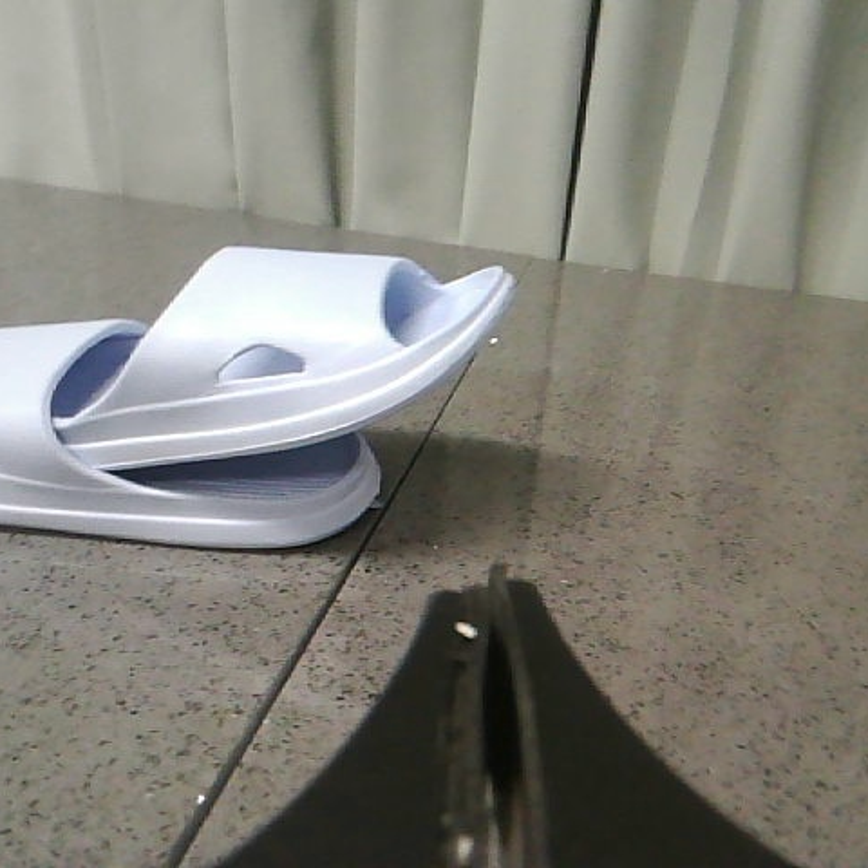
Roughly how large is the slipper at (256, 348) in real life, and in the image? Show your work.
Real size ≈ 17.9 cm
Edge pixels: (72, 371), (497, 318)
Size in pixels = √((497 − 72)² + (371 − 318)²) = 428 px
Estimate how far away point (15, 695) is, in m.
0.276
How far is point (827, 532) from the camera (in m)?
0.396
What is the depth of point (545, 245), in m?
0.745
